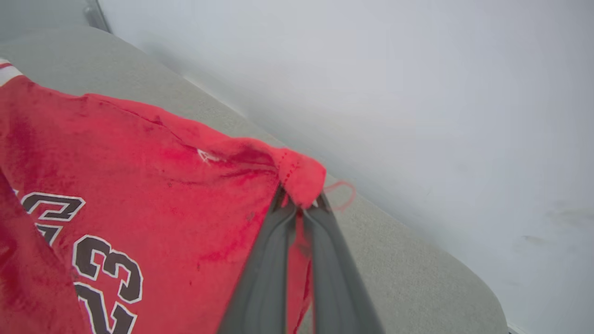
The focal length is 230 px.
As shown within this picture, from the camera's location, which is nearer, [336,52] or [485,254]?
[336,52]

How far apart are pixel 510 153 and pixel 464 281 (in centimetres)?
22.7

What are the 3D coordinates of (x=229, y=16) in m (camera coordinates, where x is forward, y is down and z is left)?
(0.484, -0.321, 0.141)

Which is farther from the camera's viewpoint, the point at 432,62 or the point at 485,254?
the point at 485,254

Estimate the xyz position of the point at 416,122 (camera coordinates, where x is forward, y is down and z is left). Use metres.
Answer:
(0.414, -0.079, -0.223)

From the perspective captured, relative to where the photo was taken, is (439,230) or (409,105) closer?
(409,105)

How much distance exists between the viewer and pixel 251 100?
61.2cm

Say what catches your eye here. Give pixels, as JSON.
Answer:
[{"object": "loose thread", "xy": [341, 190]}]

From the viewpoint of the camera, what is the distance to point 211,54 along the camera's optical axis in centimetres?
58.5

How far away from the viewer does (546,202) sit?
374mm

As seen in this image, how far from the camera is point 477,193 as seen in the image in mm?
437

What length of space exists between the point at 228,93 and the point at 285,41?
26.2 cm

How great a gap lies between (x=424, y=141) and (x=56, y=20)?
3.832 feet

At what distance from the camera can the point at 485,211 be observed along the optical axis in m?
0.452

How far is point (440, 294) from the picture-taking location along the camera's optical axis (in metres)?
0.340

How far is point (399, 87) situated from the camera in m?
0.393

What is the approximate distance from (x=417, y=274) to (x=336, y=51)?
400 millimetres

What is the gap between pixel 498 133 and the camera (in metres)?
0.354
